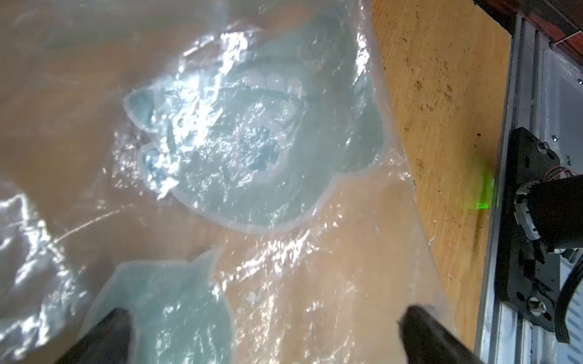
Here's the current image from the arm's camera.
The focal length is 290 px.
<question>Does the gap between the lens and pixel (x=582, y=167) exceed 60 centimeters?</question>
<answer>No</answer>
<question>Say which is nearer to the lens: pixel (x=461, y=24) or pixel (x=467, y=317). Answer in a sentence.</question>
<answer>Pixel (x=467, y=317) is closer.</answer>
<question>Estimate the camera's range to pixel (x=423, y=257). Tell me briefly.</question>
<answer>About 28.3 centimeters.</answer>
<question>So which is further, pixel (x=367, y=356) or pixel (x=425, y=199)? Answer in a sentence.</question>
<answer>My answer is pixel (x=425, y=199).</answer>
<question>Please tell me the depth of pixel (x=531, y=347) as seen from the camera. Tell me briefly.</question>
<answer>Somewhere near 31.3 centimeters.</answer>
